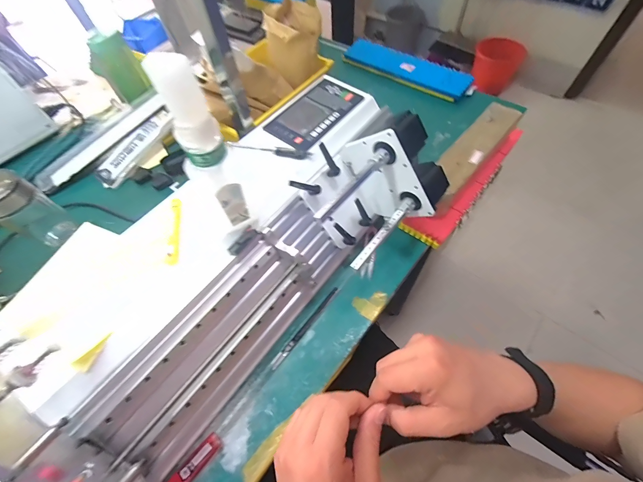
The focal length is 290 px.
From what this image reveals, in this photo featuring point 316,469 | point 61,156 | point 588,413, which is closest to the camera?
point 316,469

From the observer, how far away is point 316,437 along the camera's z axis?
0.777ft

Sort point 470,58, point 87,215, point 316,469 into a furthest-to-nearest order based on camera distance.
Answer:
point 470,58
point 87,215
point 316,469

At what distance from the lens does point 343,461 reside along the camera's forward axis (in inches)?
9.00

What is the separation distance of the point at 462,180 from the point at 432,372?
348 millimetres

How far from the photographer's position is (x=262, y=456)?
37.5 centimetres

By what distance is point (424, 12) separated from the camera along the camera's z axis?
1912mm

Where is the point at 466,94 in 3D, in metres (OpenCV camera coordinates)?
(0.359, -0.362, 0.726)

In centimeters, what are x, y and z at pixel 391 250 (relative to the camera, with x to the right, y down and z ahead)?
(12.7, 1.7, 52.7)

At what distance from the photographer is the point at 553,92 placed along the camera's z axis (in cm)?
170.2

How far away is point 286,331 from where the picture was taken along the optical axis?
46.9 centimetres

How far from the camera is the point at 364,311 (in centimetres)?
47.0

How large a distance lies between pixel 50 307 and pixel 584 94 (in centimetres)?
245.7

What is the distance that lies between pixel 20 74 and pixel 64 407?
72.0cm

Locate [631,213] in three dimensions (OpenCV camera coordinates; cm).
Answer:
(141.8, -12.5, 132.4)

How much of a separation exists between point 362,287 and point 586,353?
1.28 m

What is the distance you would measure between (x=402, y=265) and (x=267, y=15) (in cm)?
57.0

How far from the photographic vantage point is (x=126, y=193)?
634 mm

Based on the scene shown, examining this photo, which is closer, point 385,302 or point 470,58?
point 385,302

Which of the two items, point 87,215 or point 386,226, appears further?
point 87,215

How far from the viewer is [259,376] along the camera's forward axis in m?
0.43

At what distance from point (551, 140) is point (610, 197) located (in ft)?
1.49
